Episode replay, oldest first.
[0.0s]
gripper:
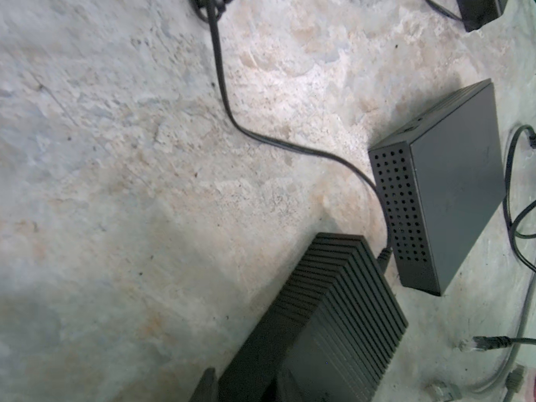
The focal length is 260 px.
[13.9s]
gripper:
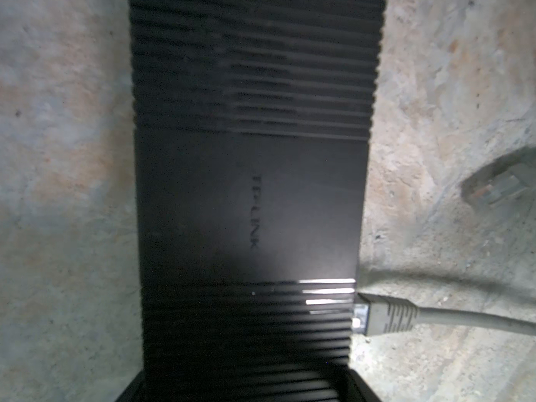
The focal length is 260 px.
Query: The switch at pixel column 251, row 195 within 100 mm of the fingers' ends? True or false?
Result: True
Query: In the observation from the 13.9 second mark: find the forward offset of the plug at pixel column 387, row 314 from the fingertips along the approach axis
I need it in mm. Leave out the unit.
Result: 11
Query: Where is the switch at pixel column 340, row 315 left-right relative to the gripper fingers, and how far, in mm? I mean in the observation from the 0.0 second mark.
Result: right: 44
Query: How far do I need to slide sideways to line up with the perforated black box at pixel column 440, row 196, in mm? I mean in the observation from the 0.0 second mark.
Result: right: 132
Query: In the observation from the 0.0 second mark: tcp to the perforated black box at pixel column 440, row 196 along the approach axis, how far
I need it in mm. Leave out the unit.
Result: 99
